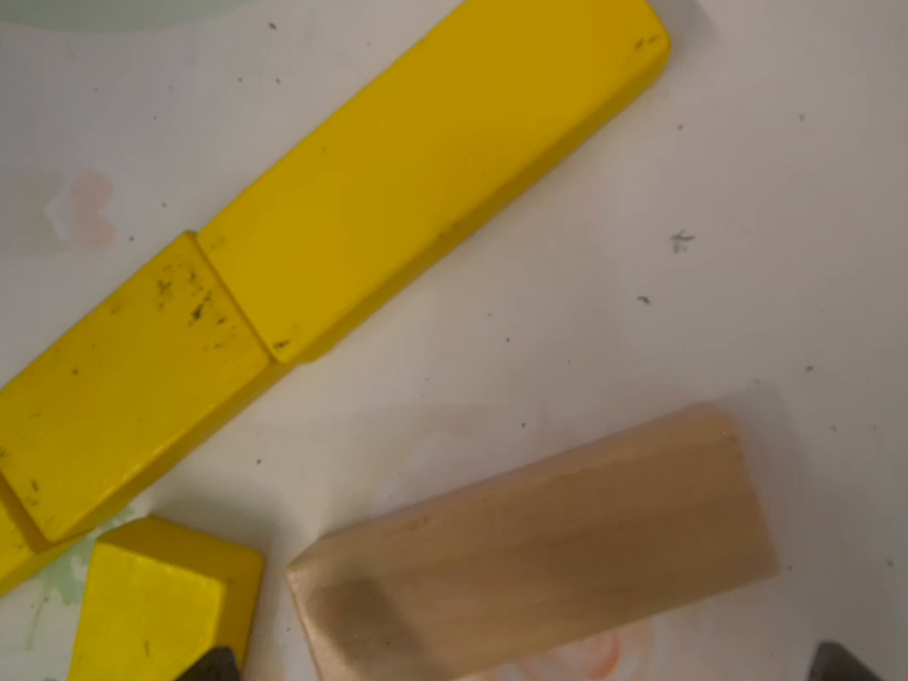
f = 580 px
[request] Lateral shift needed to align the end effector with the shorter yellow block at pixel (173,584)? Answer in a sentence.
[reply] The side offset from the fingertips to the shorter yellow block at pixel (173,584) works out to 7.2 centimeters to the left.
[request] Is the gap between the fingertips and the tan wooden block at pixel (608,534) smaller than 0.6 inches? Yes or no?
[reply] no
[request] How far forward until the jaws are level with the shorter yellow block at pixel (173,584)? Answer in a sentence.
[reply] In the gripper's forward direction, the gap from the tips to the shorter yellow block at pixel (173,584) measures 2.1 centimeters.
